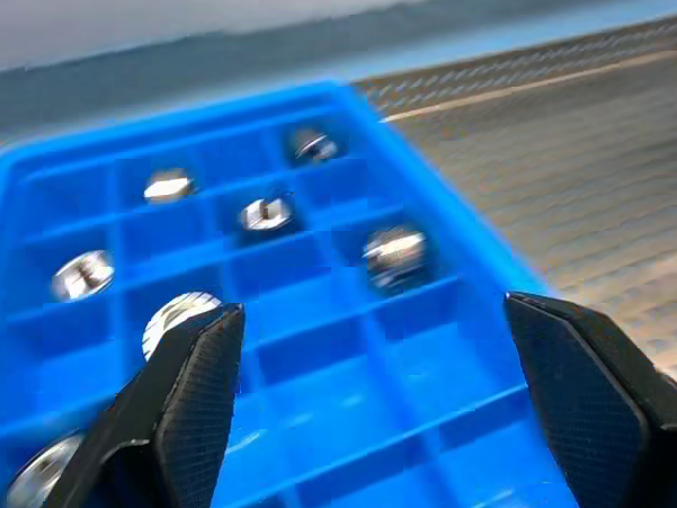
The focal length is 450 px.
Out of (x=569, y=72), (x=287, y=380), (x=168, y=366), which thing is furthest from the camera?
(x=569, y=72)

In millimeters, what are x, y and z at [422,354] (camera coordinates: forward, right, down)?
(215, 41, 49)

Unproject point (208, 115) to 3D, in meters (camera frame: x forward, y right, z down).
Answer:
(0.274, -0.081, -0.086)

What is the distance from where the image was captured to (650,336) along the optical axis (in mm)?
226

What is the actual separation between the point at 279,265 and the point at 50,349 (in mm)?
118

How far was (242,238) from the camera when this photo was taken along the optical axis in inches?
10.02

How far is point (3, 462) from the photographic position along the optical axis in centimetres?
16.1

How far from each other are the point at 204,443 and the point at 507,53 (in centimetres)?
44.0

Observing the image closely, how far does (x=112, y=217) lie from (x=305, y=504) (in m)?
0.178

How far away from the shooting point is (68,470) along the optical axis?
57mm

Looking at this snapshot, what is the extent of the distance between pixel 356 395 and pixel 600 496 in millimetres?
139

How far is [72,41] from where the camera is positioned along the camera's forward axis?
46.8cm

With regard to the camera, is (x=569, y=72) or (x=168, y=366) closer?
(x=168, y=366)

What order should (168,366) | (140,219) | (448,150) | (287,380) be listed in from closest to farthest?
1. (168,366)
2. (287,380)
3. (140,219)
4. (448,150)

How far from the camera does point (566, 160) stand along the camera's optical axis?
33.9 centimetres

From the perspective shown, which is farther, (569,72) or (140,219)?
(569,72)

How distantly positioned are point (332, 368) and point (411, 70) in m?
0.284

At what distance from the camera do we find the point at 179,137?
274mm

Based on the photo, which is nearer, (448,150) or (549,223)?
(549,223)

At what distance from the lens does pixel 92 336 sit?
21.5cm

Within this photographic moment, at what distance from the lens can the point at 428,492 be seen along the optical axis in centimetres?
17.0

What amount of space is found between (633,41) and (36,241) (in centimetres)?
55.0

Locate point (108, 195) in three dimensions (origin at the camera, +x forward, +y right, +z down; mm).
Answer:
(271, -143, -36)
